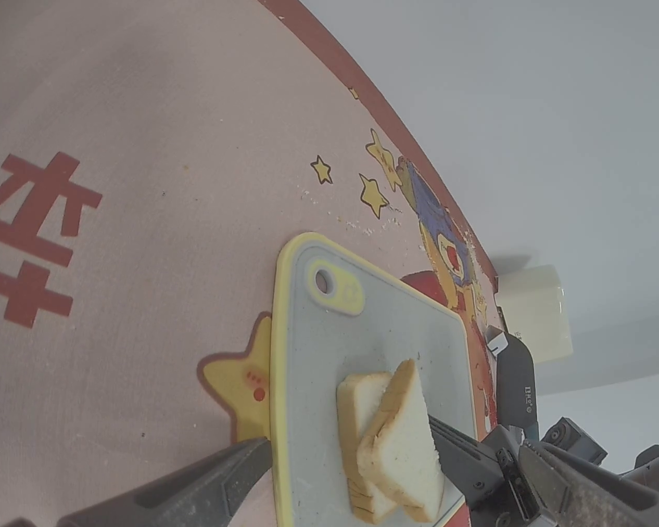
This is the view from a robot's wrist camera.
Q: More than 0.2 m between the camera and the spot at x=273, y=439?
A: no
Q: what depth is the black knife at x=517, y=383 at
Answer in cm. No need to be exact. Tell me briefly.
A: The black knife at x=517, y=383 has a depth from the camera of 34 cm.
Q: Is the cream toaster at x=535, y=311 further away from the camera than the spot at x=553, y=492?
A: yes
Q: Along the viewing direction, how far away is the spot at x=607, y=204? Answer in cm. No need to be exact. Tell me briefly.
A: The distance from the camera to the spot at x=607, y=204 is 39 cm.
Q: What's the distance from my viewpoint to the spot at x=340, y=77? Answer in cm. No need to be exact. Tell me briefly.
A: Seen from the camera, the spot at x=340, y=77 lies at a depth of 26 cm.
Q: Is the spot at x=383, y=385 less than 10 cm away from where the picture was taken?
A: no
